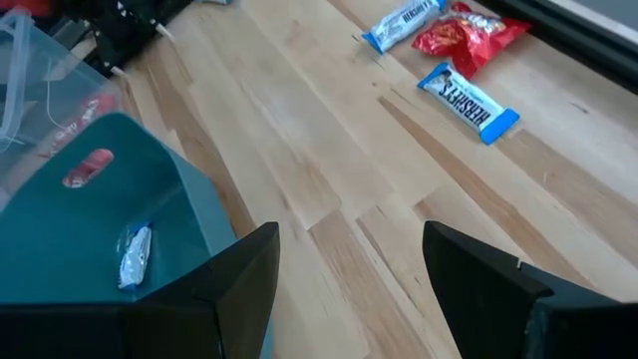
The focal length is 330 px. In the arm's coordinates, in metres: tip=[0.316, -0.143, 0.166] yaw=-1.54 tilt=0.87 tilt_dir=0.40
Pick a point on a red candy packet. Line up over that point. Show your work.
Red candy packet: at (469, 35)
Where the gripper would land: (427, 288)
Gap right in the image ≈ 0.069 m
Gap up in the image ≈ 0.212 m
Image right, in the arm's axes = (cos(yaw), sin(yaw)) = (cos(-1.54), sin(-1.54)) = (0.031, -1.000)
Image up, in the arm's axes = (-sin(yaw), cos(yaw)) = (1.000, 0.031)
Move = gap right * image right + gap up * image up = 0.069 * (0.031, -1.000) + 0.212 * (1.000, 0.031) = (0.214, -0.062) m
Goal = tip + move = (0.316, -0.143) + (0.214, -0.062) = (0.530, -0.205) m
Distance to move = sqrt(0.214^2 + (-0.062)^2) = 0.223 m
Lined up before the move (within 0.02 m)? 0.223 >= 0.02, so no
